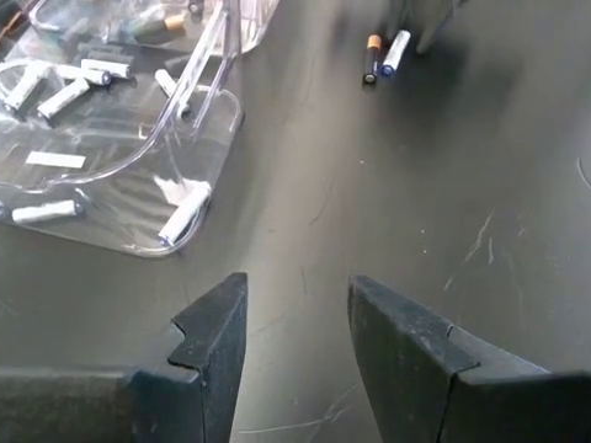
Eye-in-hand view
From the viewpoint of this photo, the bins at <111, 135> is 11.6 inches away.
The real-world distance between the bins at <111, 135> and the spot at pixel <127, 231> is approximately 3.4 inches.
Seen from the camera, the spot at pixel <469, 267> lies at a depth of 9.7 inches.
From the viewpoint of this photo, the spot at pixel <515, 65> is 12.8 inches away.
